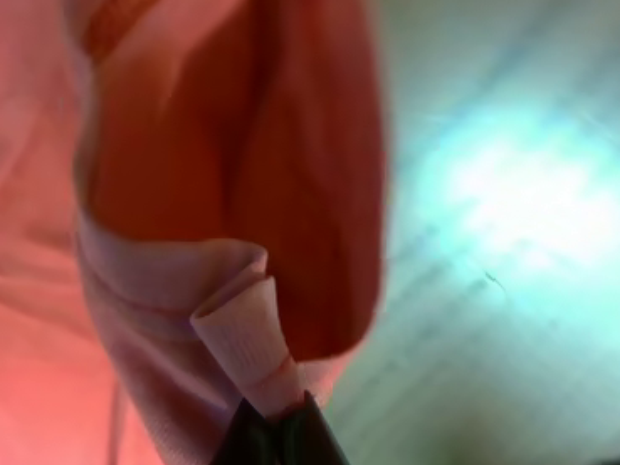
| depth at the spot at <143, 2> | 5.6 in |
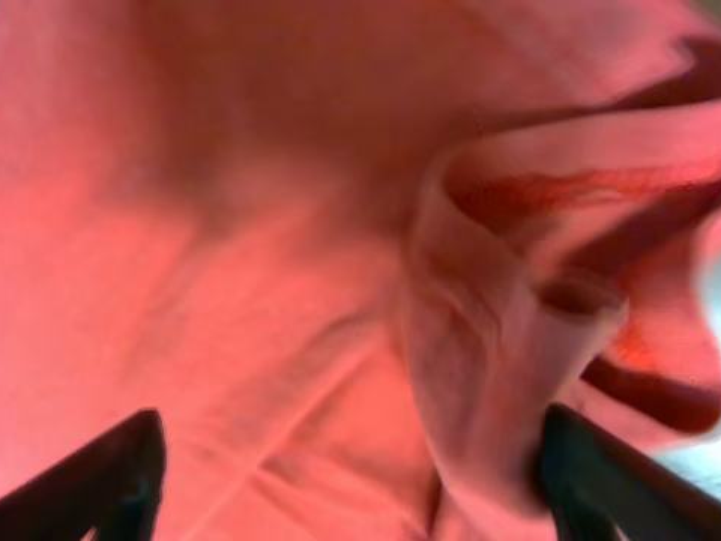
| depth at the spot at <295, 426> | 6.2 in |
